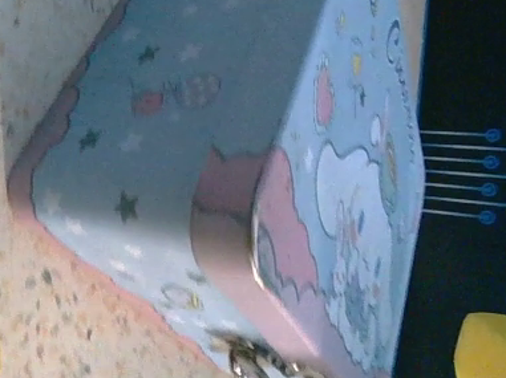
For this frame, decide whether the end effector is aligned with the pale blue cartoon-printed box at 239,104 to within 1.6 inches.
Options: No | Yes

Yes

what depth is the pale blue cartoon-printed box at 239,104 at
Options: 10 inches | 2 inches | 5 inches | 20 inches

5 inches

